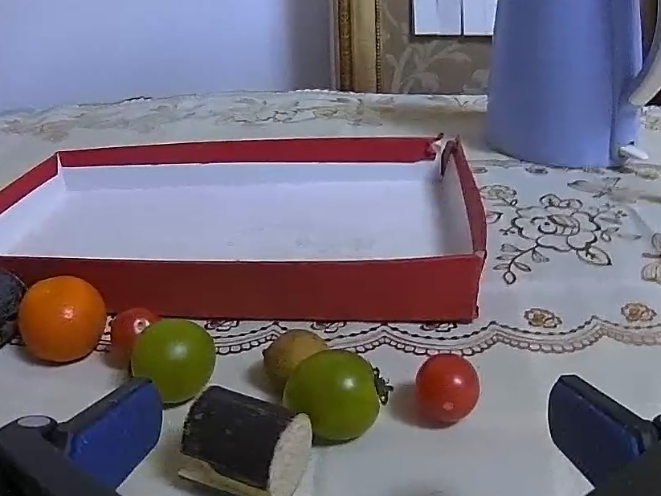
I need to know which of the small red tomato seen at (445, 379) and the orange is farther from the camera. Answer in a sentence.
I'd go with the orange.

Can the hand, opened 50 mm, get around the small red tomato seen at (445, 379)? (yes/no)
yes

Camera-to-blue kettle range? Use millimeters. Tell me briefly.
Approximately 461 mm.

